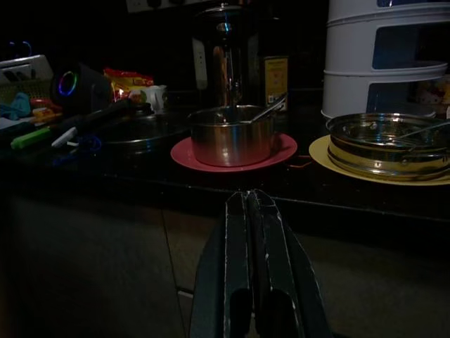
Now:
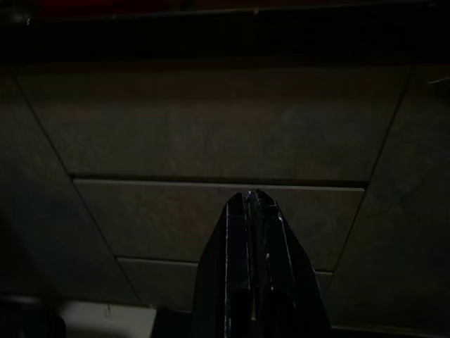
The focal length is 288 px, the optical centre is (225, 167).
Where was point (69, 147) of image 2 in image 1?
[184, 267]
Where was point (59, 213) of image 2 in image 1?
[157, 315]
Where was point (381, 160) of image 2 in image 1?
out of view
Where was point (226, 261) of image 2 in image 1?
on the gripper
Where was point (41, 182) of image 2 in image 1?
[151, 287]
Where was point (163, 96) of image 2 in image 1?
hidden
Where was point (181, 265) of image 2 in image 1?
out of view
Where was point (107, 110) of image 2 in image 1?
hidden
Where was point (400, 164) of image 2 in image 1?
out of view
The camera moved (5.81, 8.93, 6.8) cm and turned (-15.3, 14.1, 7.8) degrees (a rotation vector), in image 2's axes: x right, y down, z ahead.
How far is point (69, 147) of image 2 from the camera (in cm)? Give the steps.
In image 1: (184, 267)
Lens distortion: small
Corrected for the turn = (184, 267) rotated by (15.3, -14.1, -7.8) degrees = (121, 199)
Parallax in x = 121 − 69 = 52 px
Pixels from centre = 121 − 225 = -104 px
Depth = (focal length × move right − pixels from centre × move ahead) / parallax = (288 × 5.81 − (-104) × 6.8) / 52 = (1673.28 − (-707.2)) / 52 = 2380.48 / 52 = 45.8 cm
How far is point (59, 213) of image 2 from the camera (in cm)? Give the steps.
In image 1: (157, 315)
Lens distortion: small
Corrected for the turn = (157, 315) rotated by (15.3, -14.1, -7.8) degrees = (103, 247)
Parallax in x = 103 − 59 = 44 px
Pixels from centre = 103 − 225 = -122 px
Depth = (focal length × move right − pixels from centre × move ahead) / parallax = (288 × 5.81 − (-122) × 6.8) / 44 = (1673.28 − (-829.6)) / 44 = 2502.88 / 44 = 56.9 cm
